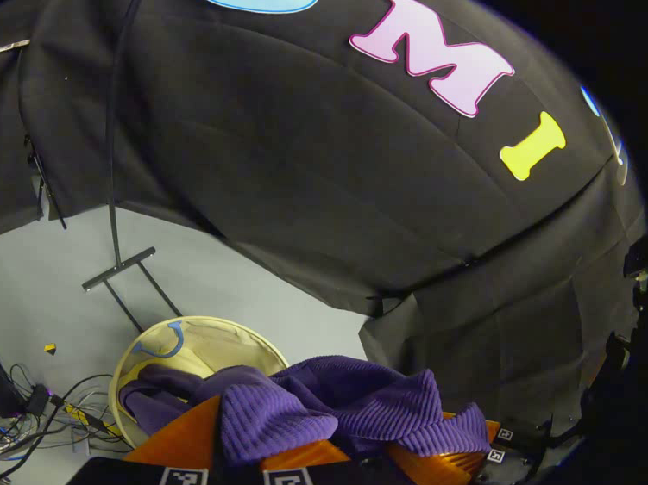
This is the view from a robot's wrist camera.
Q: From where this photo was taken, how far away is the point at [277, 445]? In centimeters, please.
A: About 7.7 centimeters.
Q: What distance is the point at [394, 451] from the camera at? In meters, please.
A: About 0.090 meters.
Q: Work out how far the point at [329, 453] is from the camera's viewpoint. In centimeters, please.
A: About 7.8 centimeters.
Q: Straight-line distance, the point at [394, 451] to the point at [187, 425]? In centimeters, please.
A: About 9.7 centimeters.
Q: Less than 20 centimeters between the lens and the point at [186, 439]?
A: Yes.
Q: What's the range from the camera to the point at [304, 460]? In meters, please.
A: About 0.072 meters.
